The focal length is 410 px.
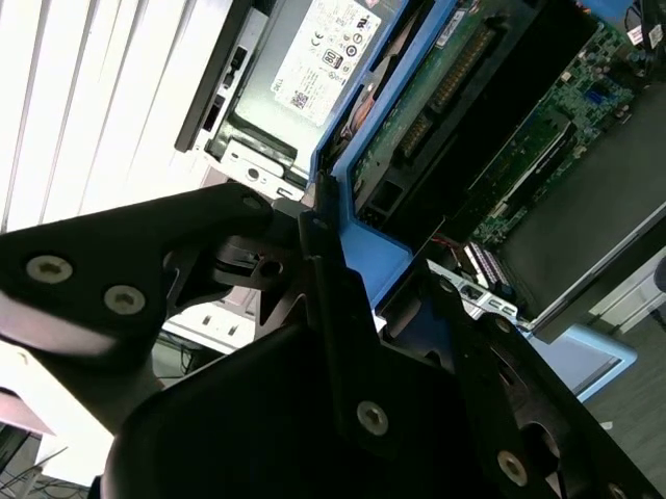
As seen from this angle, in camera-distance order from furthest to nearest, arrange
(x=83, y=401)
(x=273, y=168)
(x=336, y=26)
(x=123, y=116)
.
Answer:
(x=123, y=116), (x=273, y=168), (x=336, y=26), (x=83, y=401)

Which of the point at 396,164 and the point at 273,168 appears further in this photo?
the point at 273,168

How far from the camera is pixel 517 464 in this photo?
0.071 m

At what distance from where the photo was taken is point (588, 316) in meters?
0.581

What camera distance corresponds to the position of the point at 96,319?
0.063m

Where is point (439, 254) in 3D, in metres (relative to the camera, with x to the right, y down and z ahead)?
(0.089, 0.006, 0.340)

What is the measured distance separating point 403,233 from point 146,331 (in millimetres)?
94

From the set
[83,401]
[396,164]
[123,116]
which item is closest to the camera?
[83,401]

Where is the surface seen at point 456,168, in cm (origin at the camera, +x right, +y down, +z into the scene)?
(4.0, -2.5, 13.1)

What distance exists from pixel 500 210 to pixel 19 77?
0.539 meters

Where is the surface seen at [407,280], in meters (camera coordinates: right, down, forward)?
(0.024, 0.011, 0.134)

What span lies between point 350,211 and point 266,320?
0.166 ft

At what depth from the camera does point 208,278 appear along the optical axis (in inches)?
4.01

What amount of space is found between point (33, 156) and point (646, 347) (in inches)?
86.53

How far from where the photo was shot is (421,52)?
5.56 inches

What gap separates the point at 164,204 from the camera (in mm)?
92

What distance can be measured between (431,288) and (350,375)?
0.188 ft

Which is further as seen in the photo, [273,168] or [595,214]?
[595,214]

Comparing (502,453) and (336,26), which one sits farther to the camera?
(336,26)

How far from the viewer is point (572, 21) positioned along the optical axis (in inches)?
4.34

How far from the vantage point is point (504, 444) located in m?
0.073

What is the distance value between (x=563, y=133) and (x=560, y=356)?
1.178 feet

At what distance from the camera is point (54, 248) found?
7.0 cm
